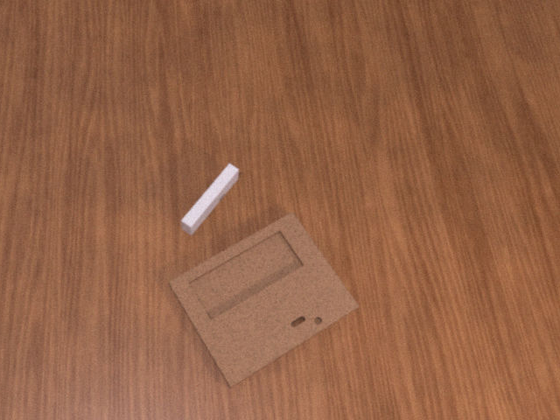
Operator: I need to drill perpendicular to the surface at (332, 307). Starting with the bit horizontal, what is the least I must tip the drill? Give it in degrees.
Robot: 90
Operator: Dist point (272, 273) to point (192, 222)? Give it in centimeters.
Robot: 8.8
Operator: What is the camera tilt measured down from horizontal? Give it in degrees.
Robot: 65
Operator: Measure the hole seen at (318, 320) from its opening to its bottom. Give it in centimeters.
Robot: 0.6
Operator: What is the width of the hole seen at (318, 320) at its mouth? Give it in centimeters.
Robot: 0.7
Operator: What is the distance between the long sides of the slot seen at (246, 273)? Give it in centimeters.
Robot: 4.1
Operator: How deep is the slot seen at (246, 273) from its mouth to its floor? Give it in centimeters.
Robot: 0.5
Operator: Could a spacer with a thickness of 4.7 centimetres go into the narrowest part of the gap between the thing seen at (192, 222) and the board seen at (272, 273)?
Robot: no
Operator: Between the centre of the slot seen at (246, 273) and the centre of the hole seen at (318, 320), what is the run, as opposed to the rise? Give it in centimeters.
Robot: 7.7
